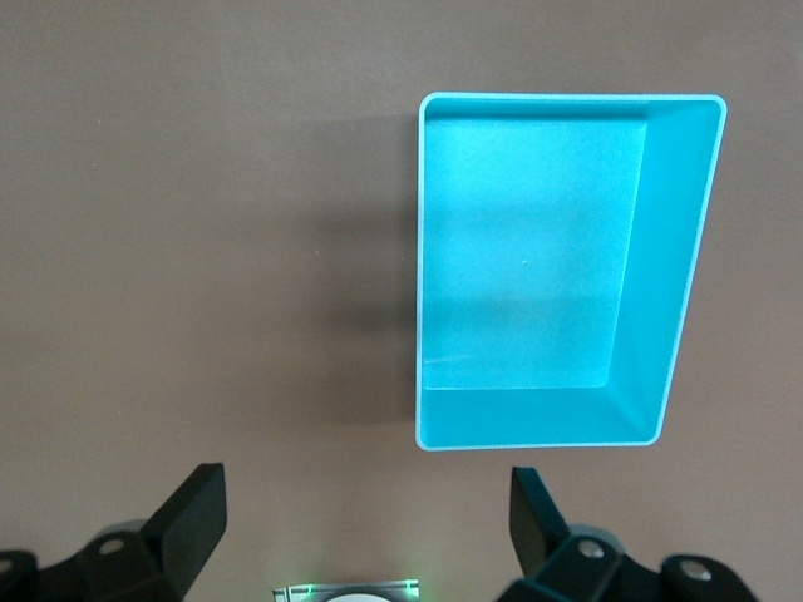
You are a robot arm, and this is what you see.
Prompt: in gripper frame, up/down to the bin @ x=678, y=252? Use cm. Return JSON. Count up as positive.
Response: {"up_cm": 7.3}

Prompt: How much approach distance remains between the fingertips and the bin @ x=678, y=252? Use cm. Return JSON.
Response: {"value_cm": 27.4}

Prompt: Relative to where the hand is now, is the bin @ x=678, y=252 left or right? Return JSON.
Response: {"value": "right"}

